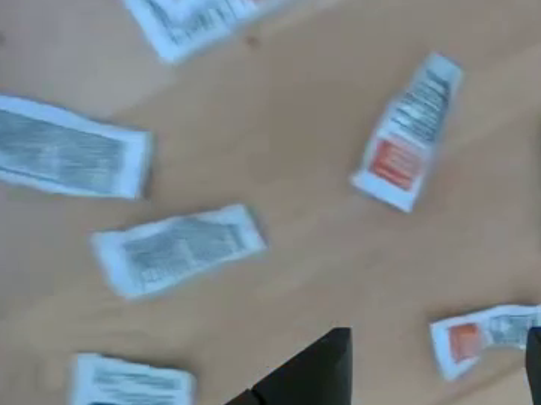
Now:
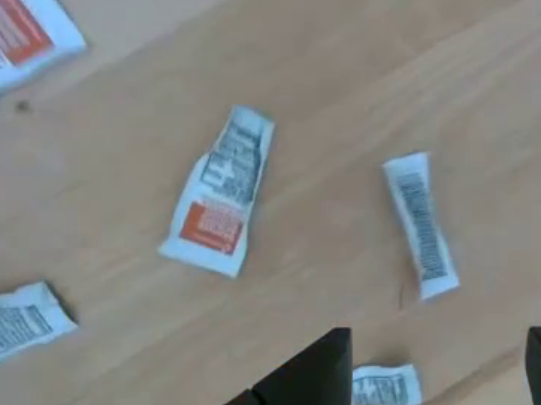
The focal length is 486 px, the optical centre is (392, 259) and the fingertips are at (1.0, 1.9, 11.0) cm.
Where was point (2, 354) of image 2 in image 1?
[201, 267]
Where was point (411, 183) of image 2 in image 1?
out of view
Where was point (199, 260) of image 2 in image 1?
[380, 193]
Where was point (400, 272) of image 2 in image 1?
out of view
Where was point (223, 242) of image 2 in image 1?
[403, 178]
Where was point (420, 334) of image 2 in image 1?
out of view
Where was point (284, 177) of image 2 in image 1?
[464, 121]
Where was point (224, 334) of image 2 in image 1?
[390, 263]
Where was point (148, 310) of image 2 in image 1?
[329, 235]
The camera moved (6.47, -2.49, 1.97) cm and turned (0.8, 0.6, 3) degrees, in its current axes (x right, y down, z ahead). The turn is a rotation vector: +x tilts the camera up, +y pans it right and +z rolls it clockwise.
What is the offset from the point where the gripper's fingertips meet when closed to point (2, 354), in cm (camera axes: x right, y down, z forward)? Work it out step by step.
Same point in image 1: (201, 267)
Lens distortion: small
Corrected for the turn = (201, 267) rotated by (-0.8, -0.6, -3) degrees = (196, 284)
Disparity in x = 196 − 2 = 194 px
Pixels from centre = 196 − 392 = -196 px
Depth = (focal length × move right − pixels from centre × move ahead) ÷ disparity = (486 × 6.47 − (-196) × 1.97) ÷ 194 = (3144.42 − (-386.12)) ÷ 194 = 3530.54 ÷ 194 = 18.2 cm
Right of the camera ≈ -14.9 cm
Down from the camera ≈ 3.6 cm
Offset = (right, down, depth) − fingertips = (-14.9, 3.6, 18.2) − (1.0, 1.9, 11.0) = (-15.9, 1.7, 7.2) cm
Between the fingers? no
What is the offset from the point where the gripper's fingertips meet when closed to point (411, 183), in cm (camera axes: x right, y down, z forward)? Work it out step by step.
Same point in image 1: out of view, so can't triangulate
Depth ≈ 19.3 cm
Right of the camera = (x − centre x) × depth ÷ focal length = (411 − 392) × 19.3 ÷ 486 = 0.8 cm
Down from the camera = (y − centre y) × depth ÷ focal length = (183 − 259) × 19.3 ÷ 486 = -3.0 cm
Offset = (right, down, depth) − fingertips = (0.8, -3.0, 19.3) − (1.0, 1.9, 11.0) = (-0.2, -4.9, 8.3) cm
Between the fingers? no
